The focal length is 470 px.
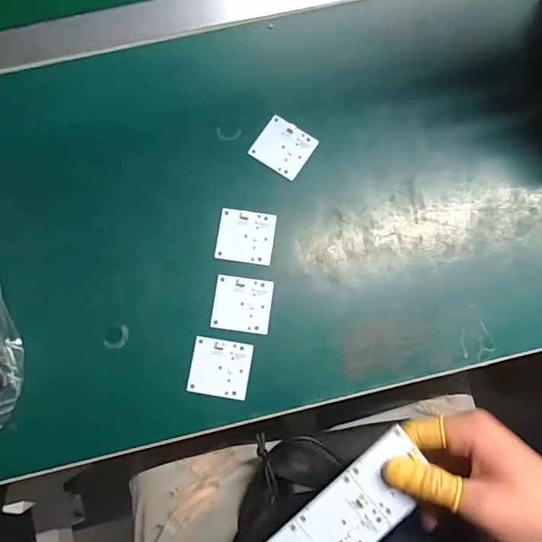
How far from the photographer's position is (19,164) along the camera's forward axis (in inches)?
15.87

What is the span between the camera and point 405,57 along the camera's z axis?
424 mm

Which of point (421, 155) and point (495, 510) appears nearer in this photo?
point (495, 510)

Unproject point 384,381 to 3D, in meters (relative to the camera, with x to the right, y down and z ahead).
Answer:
(0.092, 0.090, 0.378)

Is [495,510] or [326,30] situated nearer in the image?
[495,510]

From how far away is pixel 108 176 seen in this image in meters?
0.407

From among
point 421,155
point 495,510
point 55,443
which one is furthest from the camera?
point 421,155

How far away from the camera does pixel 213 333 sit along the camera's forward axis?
385mm

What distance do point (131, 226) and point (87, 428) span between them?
0.550 feet

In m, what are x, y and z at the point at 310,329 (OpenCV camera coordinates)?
(0.032, 0.048, 0.386)

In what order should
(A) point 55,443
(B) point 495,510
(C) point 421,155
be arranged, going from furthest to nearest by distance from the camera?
(C) point 421,155, (A) point 55,443, (B) point 495,510

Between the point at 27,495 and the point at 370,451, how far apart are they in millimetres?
843

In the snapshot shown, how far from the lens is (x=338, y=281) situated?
0.395 meters

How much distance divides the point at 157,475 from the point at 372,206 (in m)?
0.335

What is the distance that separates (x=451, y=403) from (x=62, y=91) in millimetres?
485

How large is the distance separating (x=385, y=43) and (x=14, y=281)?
384 millimetres

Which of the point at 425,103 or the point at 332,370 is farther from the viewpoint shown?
the point at 425,103

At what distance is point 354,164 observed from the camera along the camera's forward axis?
16.14 inches

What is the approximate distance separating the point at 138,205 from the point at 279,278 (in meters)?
0.137

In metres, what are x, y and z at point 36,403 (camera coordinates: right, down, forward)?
(-0.189, 0.106, 0.376)

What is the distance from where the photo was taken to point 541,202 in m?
0.402

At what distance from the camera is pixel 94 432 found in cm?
37.1

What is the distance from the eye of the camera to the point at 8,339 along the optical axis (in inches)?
14.87
